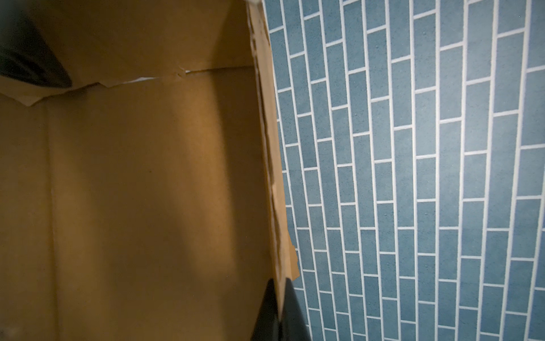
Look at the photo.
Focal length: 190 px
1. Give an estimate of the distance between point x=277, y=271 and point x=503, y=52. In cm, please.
53.2
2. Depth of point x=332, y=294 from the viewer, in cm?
55.5
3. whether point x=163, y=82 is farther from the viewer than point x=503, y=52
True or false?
false
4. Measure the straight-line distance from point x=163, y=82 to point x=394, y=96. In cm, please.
43.2
